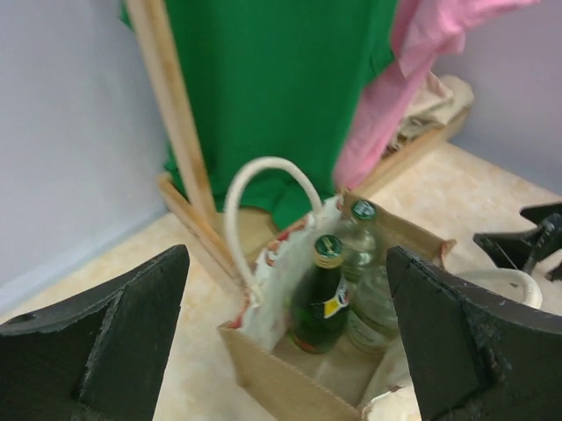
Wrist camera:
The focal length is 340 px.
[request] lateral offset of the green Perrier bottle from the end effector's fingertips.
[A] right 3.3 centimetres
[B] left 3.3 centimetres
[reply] [A] right 3.3 centimetres
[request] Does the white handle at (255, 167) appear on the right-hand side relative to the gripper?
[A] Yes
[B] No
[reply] [B] No
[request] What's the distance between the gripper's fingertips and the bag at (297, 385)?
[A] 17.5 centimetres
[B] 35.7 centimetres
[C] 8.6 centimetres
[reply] [A] 17.5 centimetres
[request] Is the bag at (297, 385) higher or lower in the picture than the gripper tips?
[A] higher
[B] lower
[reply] [B] lower
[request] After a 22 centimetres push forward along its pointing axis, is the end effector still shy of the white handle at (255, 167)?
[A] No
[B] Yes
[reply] [A] No
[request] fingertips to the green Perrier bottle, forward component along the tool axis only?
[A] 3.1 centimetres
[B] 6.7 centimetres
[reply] [B] 6.7 centimetres
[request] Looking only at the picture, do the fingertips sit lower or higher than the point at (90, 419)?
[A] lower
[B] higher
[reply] [B] higher
